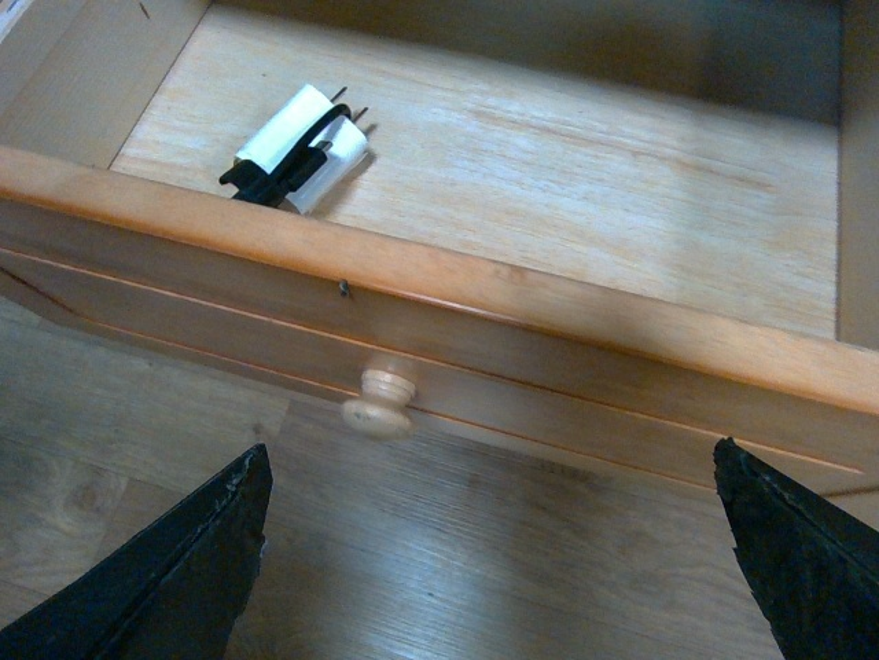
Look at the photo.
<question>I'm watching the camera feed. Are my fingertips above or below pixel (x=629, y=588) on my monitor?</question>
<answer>The fingertips appear above pixel (x=629, y=588) in the 2D image.</answer>
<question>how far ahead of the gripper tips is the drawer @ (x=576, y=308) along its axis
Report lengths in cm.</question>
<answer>The drawer: 2.6cm.</answer>
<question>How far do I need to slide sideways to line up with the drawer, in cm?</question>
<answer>2.0cm to the right, more or less.</answer>
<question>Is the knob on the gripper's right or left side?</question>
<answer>The knob? left.</answer>
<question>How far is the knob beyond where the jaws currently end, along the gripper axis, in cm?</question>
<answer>It's 5.8cm.</answer>
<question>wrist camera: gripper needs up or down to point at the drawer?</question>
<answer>Camera frame says up.</answer>
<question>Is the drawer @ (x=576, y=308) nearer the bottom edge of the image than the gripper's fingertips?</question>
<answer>No.</answer>
